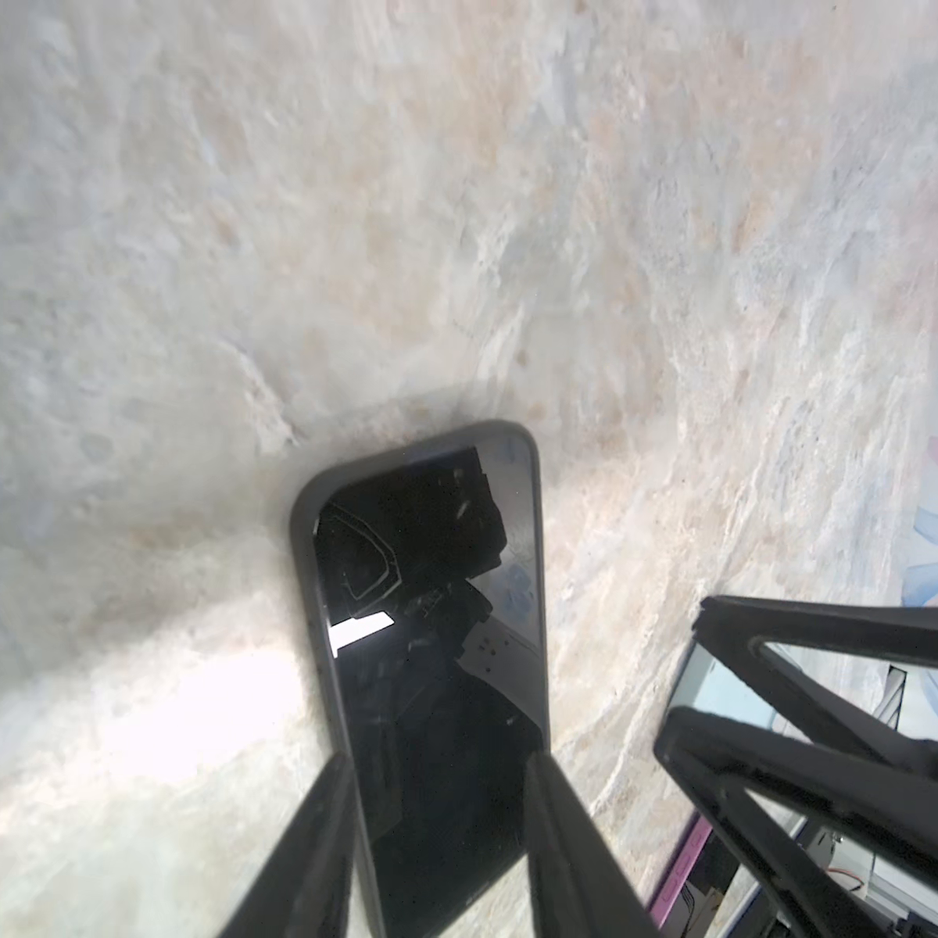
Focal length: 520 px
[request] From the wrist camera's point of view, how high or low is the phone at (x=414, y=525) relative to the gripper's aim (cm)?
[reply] 1.5 up
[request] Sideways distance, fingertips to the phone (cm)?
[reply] 0.5 to the left
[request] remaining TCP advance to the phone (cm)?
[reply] 5.8
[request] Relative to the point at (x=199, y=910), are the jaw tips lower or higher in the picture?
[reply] higher
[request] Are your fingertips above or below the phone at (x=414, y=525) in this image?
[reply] below
